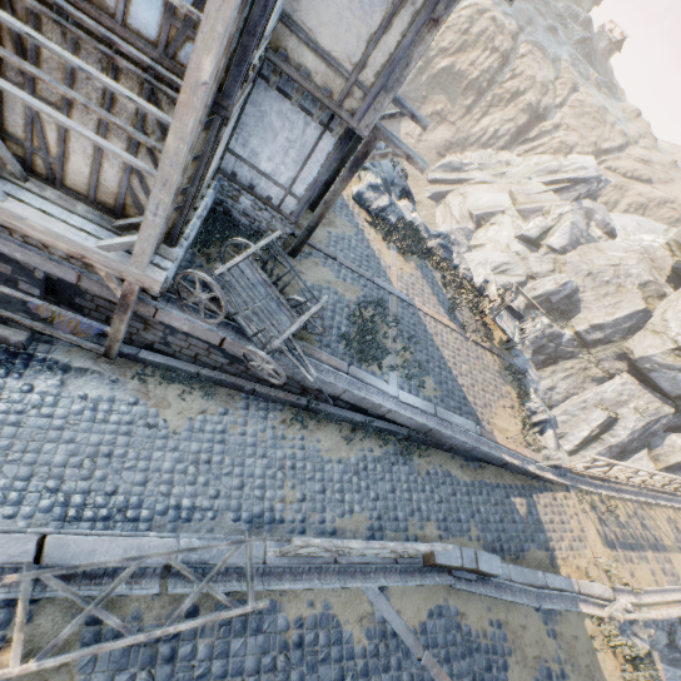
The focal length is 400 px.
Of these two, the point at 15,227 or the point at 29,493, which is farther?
the point at 29,493

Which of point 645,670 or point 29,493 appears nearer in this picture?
point 29,493

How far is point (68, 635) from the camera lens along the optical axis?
16.2 ft

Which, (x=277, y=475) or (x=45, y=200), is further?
(x=277, y=475)

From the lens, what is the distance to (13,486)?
24.4 ft

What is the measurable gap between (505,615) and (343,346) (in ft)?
24.3

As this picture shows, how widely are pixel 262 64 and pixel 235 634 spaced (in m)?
9.67

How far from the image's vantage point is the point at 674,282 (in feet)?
103

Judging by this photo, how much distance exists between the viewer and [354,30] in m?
7.09

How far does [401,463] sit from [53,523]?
26.0 ft

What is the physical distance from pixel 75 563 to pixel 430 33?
31.9 feet

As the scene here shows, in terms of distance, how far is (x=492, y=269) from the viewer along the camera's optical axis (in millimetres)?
34256

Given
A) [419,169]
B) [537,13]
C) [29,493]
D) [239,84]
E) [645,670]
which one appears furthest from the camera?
[537,13]

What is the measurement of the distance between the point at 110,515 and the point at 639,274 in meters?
38.5

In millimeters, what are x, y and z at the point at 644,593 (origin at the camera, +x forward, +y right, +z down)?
(12131, 9594, 8026)

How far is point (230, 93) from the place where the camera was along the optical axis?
5793 mm

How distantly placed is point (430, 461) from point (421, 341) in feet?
12.3

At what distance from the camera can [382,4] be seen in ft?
22.3

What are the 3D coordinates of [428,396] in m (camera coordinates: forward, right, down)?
(11.53, 2.57, 1.65)

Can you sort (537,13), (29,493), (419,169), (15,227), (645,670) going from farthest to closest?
(537,13) > (645,670) > (419,169) > (29,493) > (15,227)

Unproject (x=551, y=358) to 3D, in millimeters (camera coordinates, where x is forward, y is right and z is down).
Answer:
(31036, 16535, 1496)

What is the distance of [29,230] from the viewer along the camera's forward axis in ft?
22.1

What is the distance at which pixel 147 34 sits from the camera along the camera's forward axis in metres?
5.41
